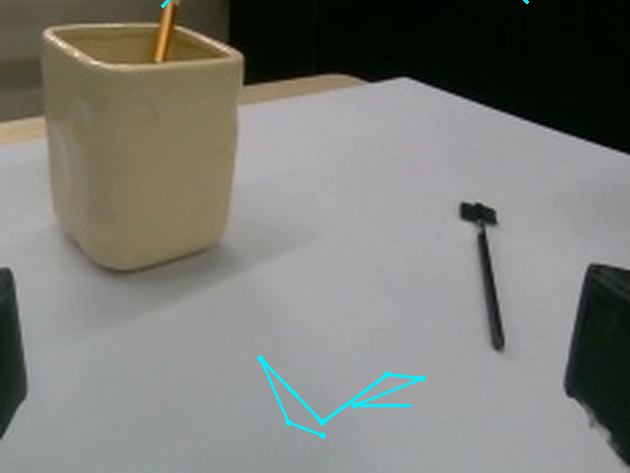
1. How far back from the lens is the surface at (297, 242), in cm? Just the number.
35.7
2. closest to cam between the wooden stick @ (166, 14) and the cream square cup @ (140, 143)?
cream square cup
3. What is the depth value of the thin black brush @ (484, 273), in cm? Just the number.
35.4
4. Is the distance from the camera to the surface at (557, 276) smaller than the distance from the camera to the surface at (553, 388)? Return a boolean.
False
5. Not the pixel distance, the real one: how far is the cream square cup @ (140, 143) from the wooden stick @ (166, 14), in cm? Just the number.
9.9
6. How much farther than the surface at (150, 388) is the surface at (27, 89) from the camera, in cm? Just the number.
123.8
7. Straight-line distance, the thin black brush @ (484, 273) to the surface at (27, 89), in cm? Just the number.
147.4
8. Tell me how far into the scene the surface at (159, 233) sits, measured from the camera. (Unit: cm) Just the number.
28.9
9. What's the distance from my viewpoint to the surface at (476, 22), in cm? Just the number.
118.8
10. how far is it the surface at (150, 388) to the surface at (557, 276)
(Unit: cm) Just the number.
25.7
